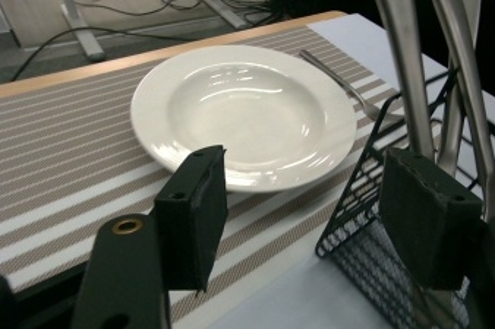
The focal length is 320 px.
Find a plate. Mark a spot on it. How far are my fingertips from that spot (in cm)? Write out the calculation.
Where the fingertips would meet: at (312, 193), depth ≈ 11.2 cm
Plate: at (245, 113), depth ≈ 33.4 cm
Ahead = object depth - fingertip depth = 33.4 - 11.2 = 22.2 cm
Right of the fingertips ≈ -5.0 cm
Down from the fingertips ≈ -7.2 cm
Distance = √(ahead² + right² + down²) = √(22.2² + (-5.0)² + (-7.2)²) = 23.9 cm
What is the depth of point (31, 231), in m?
0.230
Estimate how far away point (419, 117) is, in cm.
14.8
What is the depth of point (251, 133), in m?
0.316
